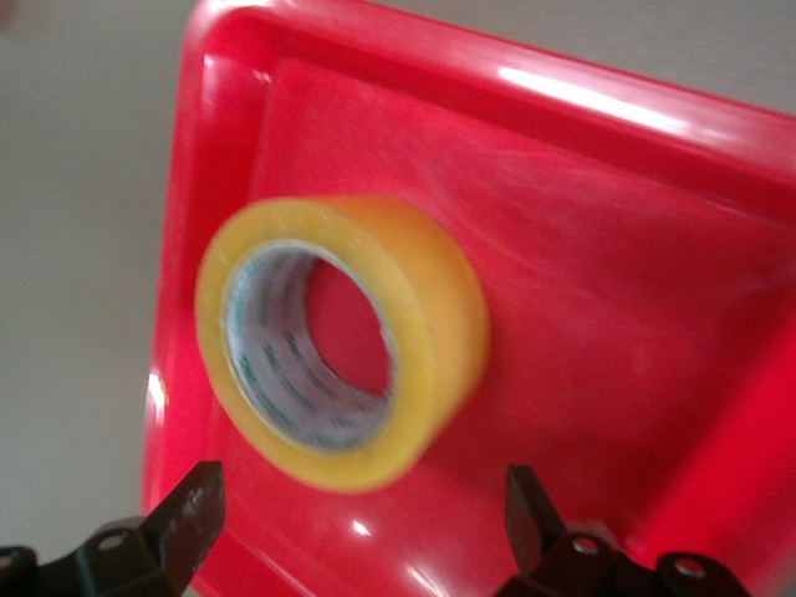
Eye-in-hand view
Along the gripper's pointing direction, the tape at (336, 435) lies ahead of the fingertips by 3 cm.
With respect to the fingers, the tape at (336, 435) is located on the left.
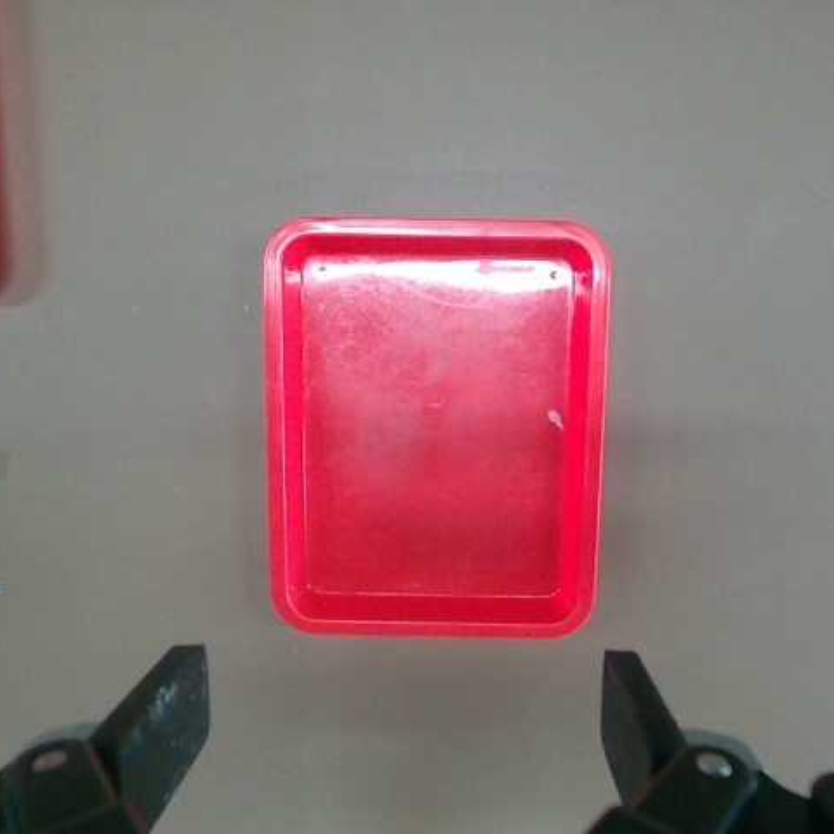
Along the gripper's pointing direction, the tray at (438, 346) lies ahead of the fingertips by 39 cm.
